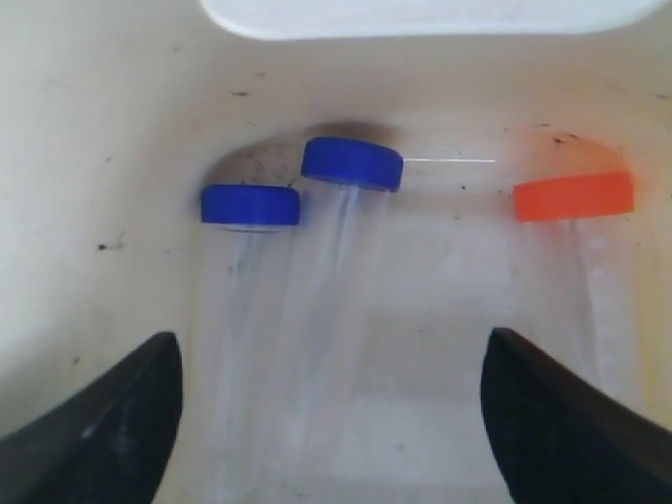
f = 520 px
I'd like the distance from the camera to point (253, 344).
=> 7.7 inches
I'd like the distance from the camera to point (153, 413).
=> 3.6 inches
I'd like the distance from the camera to point (244, 361).
=> 7.7 inches
